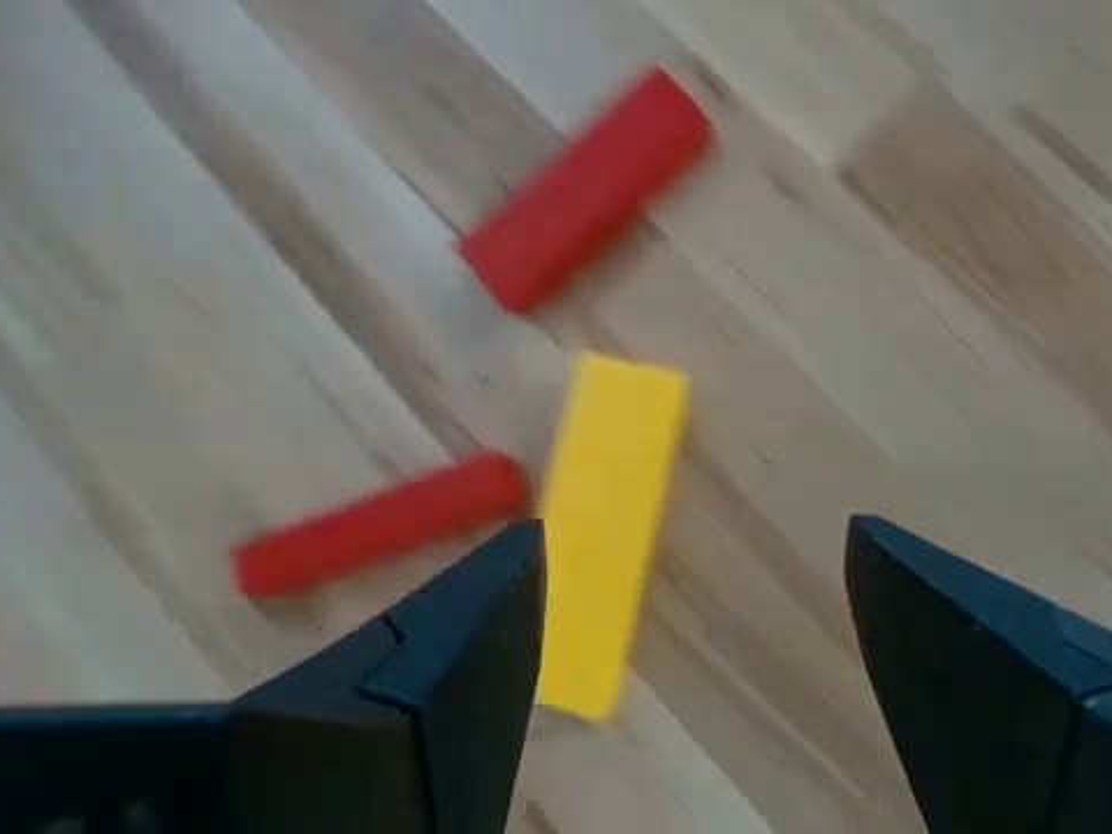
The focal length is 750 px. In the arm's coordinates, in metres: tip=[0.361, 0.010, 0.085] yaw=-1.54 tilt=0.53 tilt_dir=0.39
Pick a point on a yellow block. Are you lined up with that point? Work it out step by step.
Yellow block: pixel (626, 401)
Spot straight below the gripper: (746, 532)
Offset right in the image ≈ -0.029 m
Offset up in the image ≈ 0.034 m
Image right, in the arm's axes = (cos(yaw), sin(yaw)) = (cos(-1.54), sin(-1.54)) = (0.031, -1.000)
Image up, in the arm's axes = (-sin(yaw), cos(yaw)) = (1.000, 0.031)
Move = offset right × image right + offset up × image up = -0.029 × (0.031, -1.000) + 0.034 × (1.000, 0.031) = (0.033, 0.030) m
Target = tip + move = (0.361, 0.010) + (0.033, 0.030) = (0.394, 0.040) m
Length of the move = √(0.033² + 0.030²) = 0.045 m
Lined up (within 0.02 m)? 0.045 ≥ 0.02, so no
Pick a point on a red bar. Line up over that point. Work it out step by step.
Red bar: pixel (568, 211)
Spot straight below the gripper: (746, 532)
Offset right in the image ≈ -0.045 m
Offset up in the image ≈ 0.086 m
Image right, in the arm's axes = (cos(yaw), sin(yaw)) = (cos(-1.54), sin(-1.54)) = (0.031, -1.000)
Image up, in the arm's axes = (-sin(yaw), cos(yaw)) = (1.000, 0.031)
Move = offset right × image right + offset up × image up = -0.045 × (0.031, -1.000) + 0.086 × (1.000, 0.031) = (0.085, 0.048) m
Target = tip + move = (0.361, 0.010) + (0.085, 0.048) = (0.446, 0.058) m
Length of the move = √(0.085² + 0.048²) = 0.098 m
Lined up to begin with (within 0.02 m)? 0.098 ≥ 0.02, so no
